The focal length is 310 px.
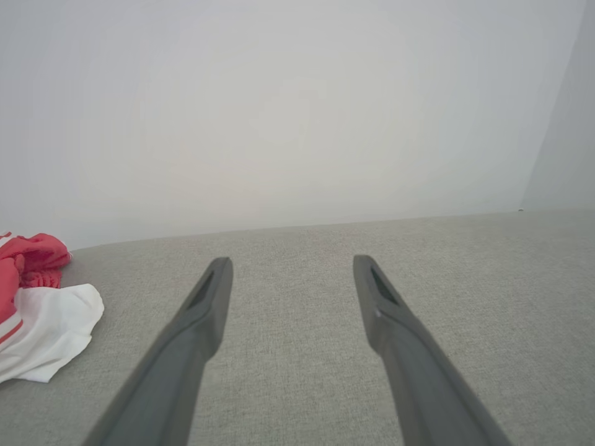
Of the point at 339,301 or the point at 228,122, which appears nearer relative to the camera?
the point at 339,301

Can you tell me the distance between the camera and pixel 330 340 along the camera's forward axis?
26.4 centimetres

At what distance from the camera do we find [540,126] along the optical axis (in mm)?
643

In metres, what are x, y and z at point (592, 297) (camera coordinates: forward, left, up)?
(0.294, -0.297, -0.076)

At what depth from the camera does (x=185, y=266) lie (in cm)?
37.4

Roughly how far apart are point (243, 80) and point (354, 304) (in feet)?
1.288

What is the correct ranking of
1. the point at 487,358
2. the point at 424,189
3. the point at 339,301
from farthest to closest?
the point at 424,189 → the point at 339,301 → the point at 487,358

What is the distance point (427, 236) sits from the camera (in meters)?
0.399

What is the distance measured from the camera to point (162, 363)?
2.63 inches

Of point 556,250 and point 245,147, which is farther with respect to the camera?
point 245,147

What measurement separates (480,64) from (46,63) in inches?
28.70

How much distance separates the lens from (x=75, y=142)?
48.4 cm

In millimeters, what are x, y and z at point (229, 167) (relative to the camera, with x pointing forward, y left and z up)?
(552, 123, 101)

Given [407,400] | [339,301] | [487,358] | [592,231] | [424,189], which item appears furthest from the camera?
[424,189]

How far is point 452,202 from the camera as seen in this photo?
69.3 centimetres

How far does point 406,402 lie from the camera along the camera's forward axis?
6.2 centimetres

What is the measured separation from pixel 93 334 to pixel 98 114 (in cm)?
35.6

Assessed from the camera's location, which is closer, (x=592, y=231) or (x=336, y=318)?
(x=336, y=318)

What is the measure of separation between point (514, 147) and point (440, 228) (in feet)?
1.349

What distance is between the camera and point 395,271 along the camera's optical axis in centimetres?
33.7

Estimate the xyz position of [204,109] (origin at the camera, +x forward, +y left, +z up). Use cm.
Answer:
(49.7, 15.4, 18.8)

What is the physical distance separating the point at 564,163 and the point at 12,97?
3.601 ft

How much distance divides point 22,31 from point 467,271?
0.666 metres
